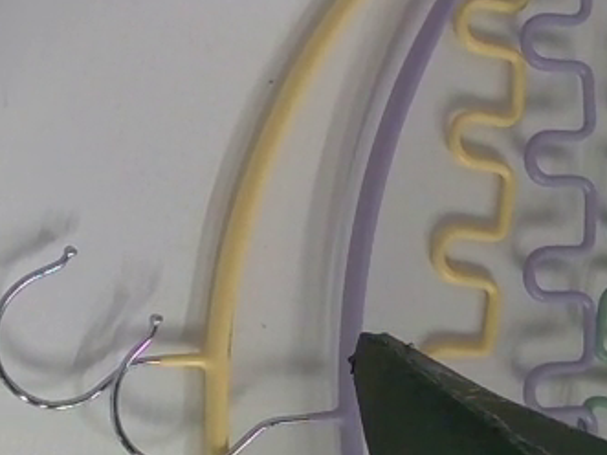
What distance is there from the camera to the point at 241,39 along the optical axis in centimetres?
29.9

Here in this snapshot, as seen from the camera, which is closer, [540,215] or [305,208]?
[305,208]

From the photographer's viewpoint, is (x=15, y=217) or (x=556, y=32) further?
(x=556, y=32)

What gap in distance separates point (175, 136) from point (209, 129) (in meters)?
0.014

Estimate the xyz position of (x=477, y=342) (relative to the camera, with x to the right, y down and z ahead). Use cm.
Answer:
(6.8, 4.7, 34.1)

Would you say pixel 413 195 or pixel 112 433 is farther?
pixel 413 195

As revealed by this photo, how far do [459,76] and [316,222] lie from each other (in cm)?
8.7

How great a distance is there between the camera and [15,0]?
0.261 m

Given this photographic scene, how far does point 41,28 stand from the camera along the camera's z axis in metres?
0.265

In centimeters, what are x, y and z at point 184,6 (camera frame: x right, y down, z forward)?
(-4.4, -8.1, 28.9)

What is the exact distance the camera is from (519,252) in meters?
0.351

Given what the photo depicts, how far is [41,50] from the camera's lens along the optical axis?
0.868 feet

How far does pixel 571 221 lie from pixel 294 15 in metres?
0.148

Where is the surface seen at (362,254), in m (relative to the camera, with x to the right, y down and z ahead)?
(0.020, 0.010, 0.310)

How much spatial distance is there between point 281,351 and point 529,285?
4.42 inches

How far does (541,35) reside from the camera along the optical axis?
358 millimetres

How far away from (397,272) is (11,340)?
0.153m

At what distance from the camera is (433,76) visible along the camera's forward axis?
336 mm

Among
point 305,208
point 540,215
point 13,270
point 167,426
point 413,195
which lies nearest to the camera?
point 13,270

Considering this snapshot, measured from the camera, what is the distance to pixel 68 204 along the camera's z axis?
0.267m

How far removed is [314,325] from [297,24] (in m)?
0.115

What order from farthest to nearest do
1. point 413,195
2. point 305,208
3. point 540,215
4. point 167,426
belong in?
point 540,215 > point 413,195 > point 305,208 > point 167,426

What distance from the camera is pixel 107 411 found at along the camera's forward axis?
0.271m
